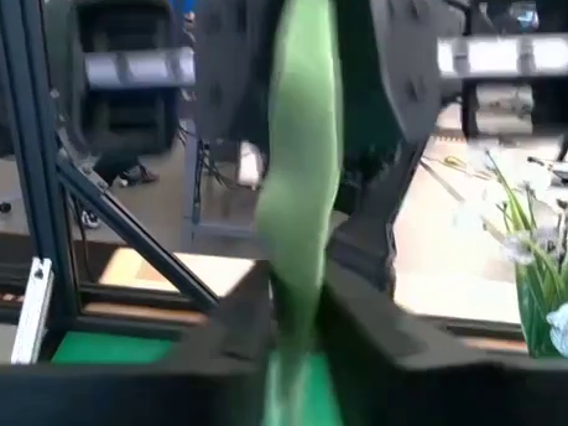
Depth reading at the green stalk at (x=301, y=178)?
~85 mm

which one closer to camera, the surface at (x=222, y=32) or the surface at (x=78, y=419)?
the surface at (x=78, y=419)

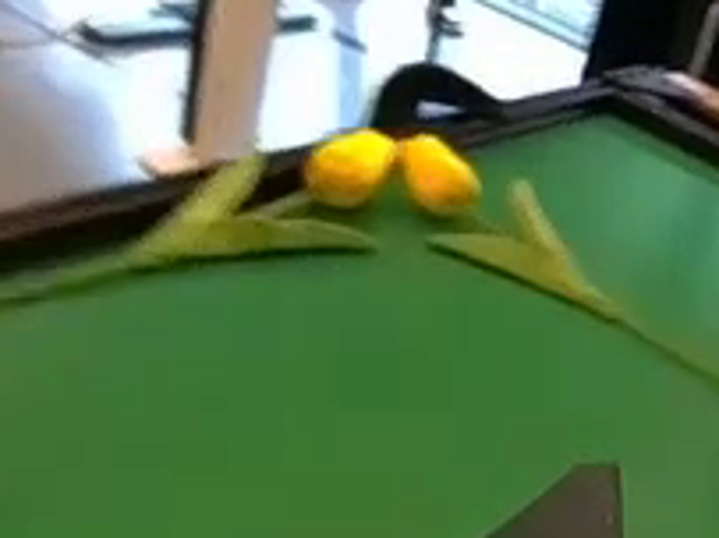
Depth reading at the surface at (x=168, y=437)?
~453 mm

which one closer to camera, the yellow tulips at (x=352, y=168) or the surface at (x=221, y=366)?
the surface at (x=221, y=366)

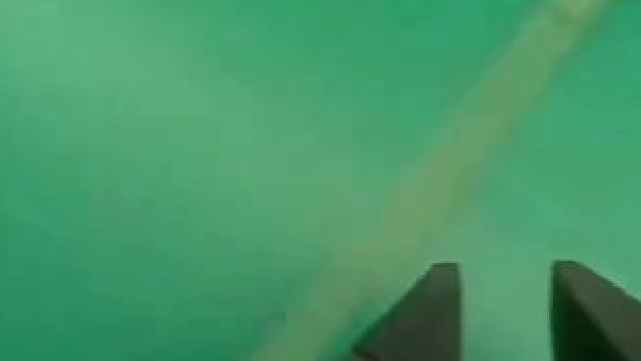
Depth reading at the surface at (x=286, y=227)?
~175 mm

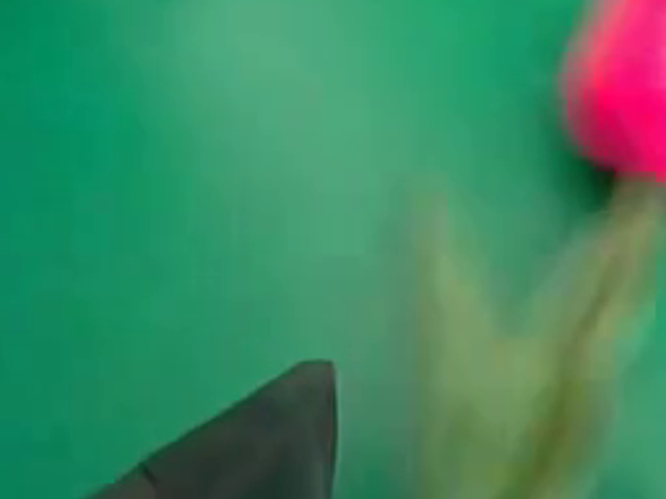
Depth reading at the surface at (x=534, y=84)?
~165 mm

